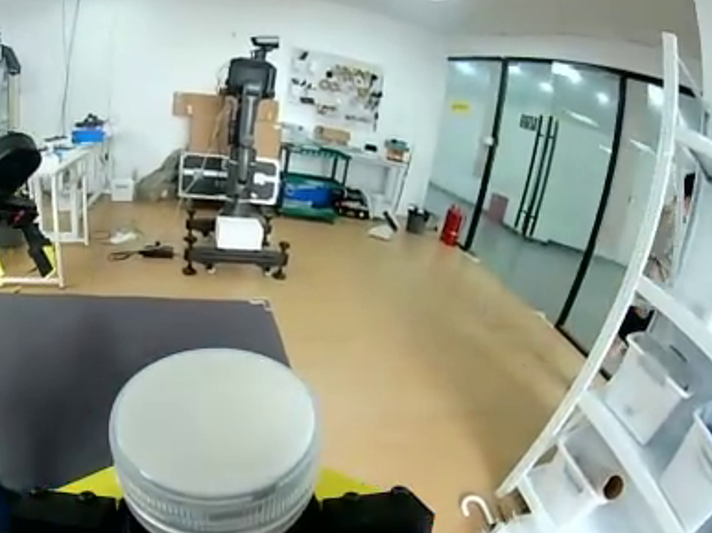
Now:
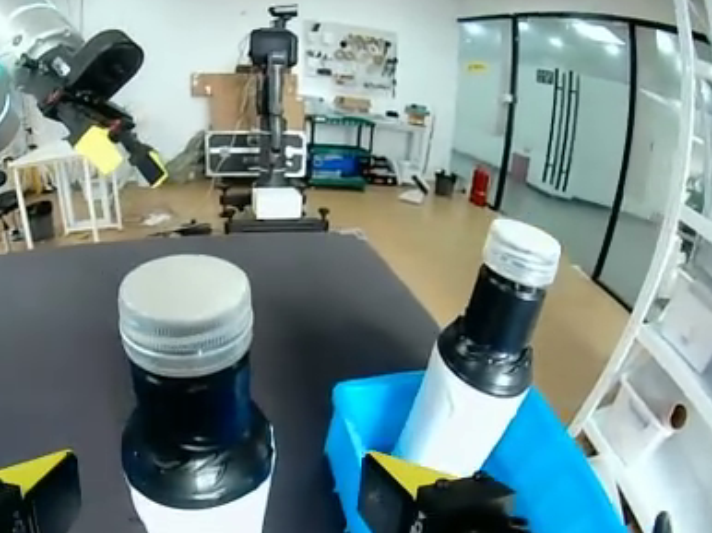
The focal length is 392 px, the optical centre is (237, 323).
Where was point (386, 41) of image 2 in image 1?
[372, 74]
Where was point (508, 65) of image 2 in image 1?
[493, 107]
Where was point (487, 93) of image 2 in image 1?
[469, 133]
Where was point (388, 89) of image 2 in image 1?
[369, 122]
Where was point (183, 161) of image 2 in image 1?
[158, 178]
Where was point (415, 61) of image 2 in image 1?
[400, 97]
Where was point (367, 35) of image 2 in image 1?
[354, 67]
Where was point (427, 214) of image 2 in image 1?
[395, 250]
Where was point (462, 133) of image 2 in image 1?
[439, 171]
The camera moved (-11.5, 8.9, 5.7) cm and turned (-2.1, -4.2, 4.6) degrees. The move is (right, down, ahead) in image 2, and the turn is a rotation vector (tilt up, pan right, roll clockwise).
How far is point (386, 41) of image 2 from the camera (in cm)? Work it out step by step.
Same point in image 1: (372, 74)
Lens distortion: too large to triangulate
Depth: about 326.7 cm
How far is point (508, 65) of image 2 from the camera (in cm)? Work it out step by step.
Same point in image 1: (493, 107)
Lens distortion: too large to triangulate
Depth: about 263.5 cm
